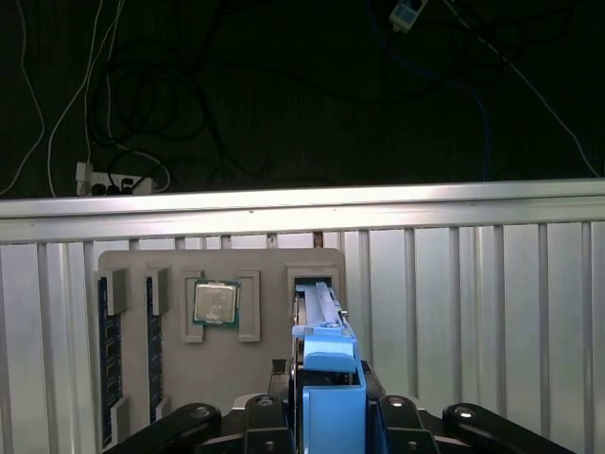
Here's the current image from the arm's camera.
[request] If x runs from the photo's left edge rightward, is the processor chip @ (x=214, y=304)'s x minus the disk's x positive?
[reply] no
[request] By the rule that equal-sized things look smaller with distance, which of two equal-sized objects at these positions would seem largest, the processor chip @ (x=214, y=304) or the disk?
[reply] the disk
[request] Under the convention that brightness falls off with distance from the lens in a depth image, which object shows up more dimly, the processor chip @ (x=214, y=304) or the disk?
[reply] the processor chip
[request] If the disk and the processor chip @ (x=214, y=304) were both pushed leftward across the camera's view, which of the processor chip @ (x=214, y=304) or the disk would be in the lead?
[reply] the processor chip
